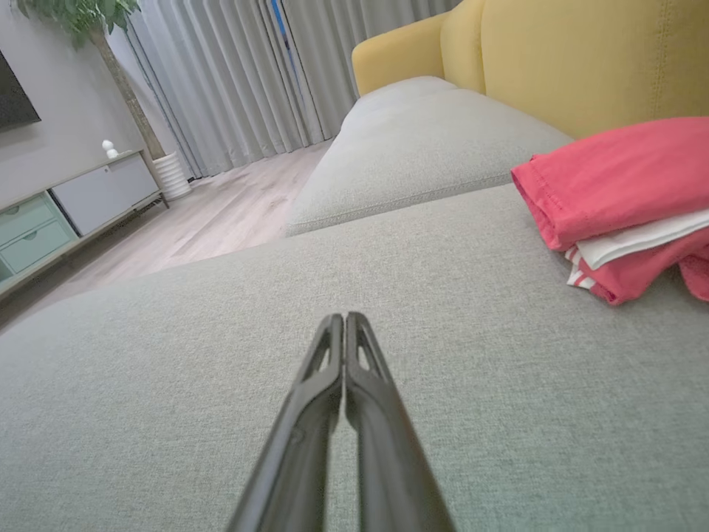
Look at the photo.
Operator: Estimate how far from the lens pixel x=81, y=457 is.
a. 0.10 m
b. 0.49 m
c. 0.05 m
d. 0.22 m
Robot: d. 0.22 m
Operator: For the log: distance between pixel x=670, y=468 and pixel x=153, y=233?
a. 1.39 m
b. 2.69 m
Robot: b. 2.69 m
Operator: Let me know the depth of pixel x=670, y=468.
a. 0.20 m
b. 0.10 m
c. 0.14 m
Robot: c. 0.14 m
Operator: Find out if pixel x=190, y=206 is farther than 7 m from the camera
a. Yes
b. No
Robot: b. No
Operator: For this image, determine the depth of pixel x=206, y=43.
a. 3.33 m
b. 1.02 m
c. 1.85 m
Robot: a. 3.33 m
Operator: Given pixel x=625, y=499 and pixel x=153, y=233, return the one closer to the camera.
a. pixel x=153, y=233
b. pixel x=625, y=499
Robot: b. pixel x=625, y=499
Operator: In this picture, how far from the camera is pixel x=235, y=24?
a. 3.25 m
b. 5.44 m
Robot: a. 3.25 m
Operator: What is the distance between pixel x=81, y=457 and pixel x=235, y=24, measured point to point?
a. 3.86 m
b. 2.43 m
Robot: a. 3.86 m
